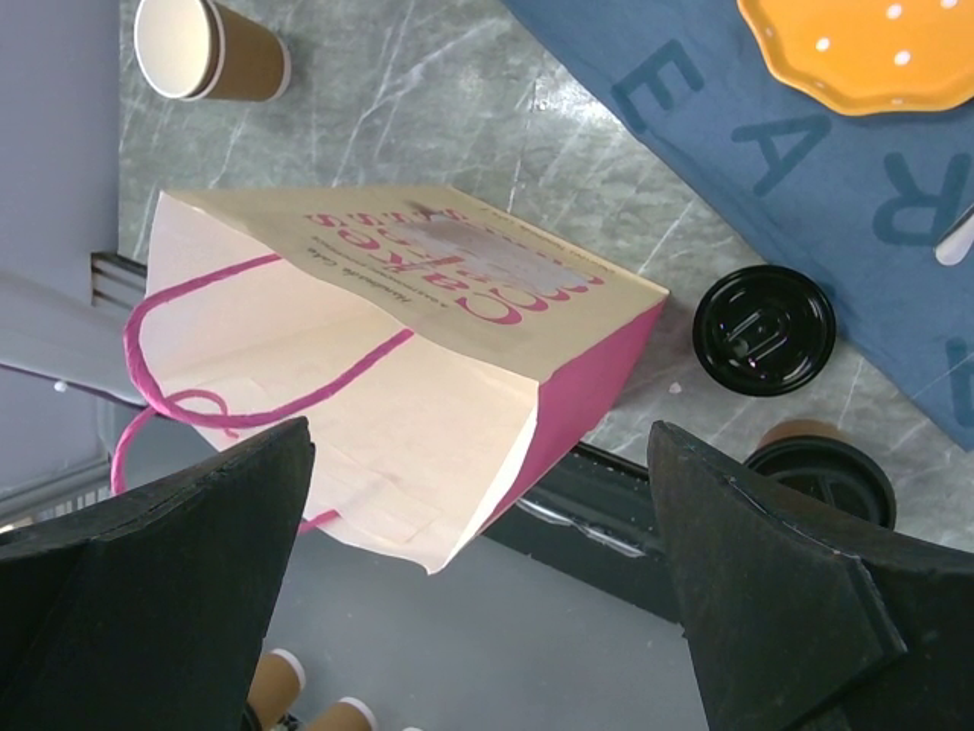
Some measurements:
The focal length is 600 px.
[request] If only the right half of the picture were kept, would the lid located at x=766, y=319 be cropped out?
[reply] no
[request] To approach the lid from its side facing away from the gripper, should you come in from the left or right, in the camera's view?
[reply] right
